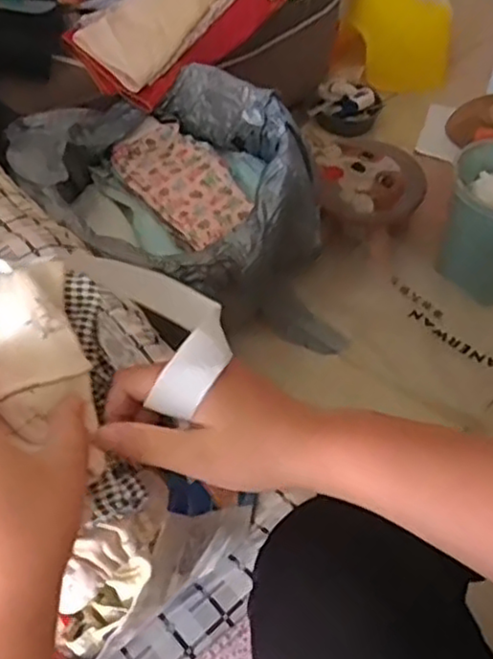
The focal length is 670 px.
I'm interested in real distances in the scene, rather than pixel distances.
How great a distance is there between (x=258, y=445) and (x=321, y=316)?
3.682 feet

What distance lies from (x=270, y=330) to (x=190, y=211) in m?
0.314

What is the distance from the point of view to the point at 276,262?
128.6 cm

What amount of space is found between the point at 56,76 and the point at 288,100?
29.27 inches

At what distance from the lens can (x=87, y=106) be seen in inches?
51.01

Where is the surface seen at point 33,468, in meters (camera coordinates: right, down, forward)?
(-0.089, 0.058, 0.280)

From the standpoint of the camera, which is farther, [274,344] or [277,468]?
[274,344]

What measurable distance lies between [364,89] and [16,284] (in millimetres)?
1661

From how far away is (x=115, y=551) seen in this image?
13.08 inches

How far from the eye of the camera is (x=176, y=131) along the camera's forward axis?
141.0 centimetres

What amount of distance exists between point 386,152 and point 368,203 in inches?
6.66

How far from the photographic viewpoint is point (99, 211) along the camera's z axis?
141.8 centimetres

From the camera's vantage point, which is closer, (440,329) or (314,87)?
(440,329)

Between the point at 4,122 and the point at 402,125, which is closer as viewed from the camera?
the point at 4,122

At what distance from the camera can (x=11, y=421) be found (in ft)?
1.095

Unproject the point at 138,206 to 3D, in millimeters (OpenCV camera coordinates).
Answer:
(-207, -236, 1282)

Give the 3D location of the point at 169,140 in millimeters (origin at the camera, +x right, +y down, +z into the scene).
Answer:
(-159, -394, 1396)

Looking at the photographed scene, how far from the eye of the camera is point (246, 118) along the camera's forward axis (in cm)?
123.6

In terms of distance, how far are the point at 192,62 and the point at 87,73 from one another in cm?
22.2

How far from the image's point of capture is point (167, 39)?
1.360m

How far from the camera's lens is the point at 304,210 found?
50.17 inches

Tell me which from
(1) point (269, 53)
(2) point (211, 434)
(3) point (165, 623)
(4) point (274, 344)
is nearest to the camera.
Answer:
(2) point (211, 434)

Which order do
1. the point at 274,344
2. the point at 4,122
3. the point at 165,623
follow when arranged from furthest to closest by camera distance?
the point at 274,344, the point at 4,122, the point at 165,623
